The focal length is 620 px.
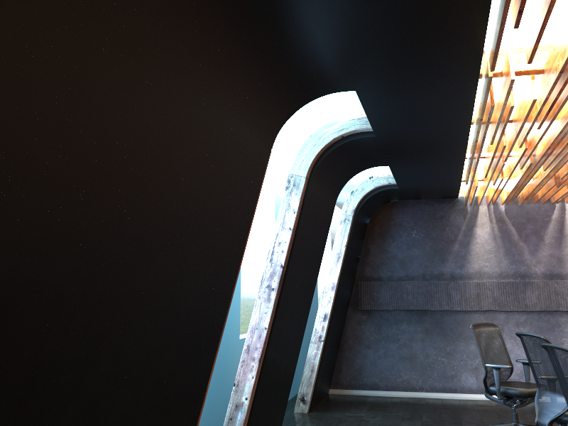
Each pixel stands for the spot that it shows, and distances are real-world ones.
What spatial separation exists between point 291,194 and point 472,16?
3029mm

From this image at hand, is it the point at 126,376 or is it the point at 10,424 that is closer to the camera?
the point at 10,424

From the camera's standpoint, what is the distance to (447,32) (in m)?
3.46

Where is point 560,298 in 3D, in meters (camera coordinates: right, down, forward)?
(4.25, 1.29, 9.89)

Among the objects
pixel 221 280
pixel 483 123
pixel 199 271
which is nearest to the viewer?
pixel 199 271

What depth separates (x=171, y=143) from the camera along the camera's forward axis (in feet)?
10.1

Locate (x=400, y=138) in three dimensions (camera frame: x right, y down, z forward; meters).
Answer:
(1.14, -0.72, 6.05)

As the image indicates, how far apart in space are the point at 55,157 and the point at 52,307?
617mm

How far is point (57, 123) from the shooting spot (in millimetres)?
2210

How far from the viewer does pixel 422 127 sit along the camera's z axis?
561 centimetres

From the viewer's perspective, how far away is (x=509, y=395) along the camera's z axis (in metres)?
7.22

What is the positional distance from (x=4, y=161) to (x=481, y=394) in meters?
9.40

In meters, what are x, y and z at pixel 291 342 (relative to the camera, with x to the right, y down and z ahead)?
(0.08, 1.34, 6.90)

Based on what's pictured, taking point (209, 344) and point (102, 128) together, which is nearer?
point (102, 128)

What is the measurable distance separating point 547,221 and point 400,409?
3.71 metres

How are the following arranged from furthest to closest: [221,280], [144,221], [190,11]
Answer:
1. [221,280]
2. [144,221]
3. [190,11]

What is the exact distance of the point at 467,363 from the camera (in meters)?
10.2

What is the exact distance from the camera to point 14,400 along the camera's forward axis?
8.01ft

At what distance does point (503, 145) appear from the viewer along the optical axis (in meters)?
5.86

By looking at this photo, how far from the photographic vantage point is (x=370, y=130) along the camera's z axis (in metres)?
5.96

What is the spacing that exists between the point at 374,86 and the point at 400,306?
6606 mm

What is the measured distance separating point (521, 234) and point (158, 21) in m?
8.76

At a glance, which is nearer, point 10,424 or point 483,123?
point 10,424
